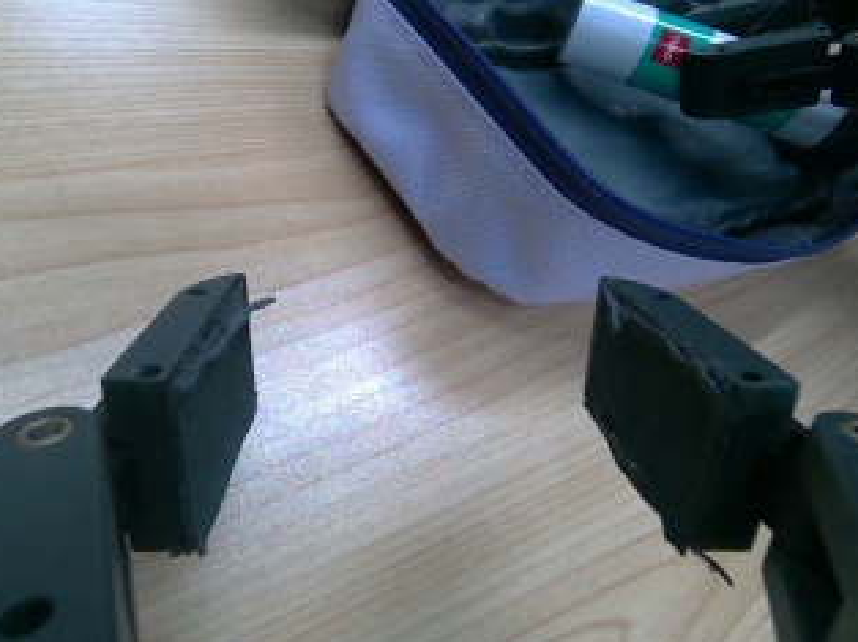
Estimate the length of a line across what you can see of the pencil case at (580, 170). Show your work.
Real span ≈ 14.9 cm
Edges: (326, 90), (827, 248)
Span in pixels = √((827 − 326)² + (248 − 90)²) = 525 px
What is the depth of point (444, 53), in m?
0.142
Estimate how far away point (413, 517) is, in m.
0.121
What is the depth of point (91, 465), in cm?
6.2
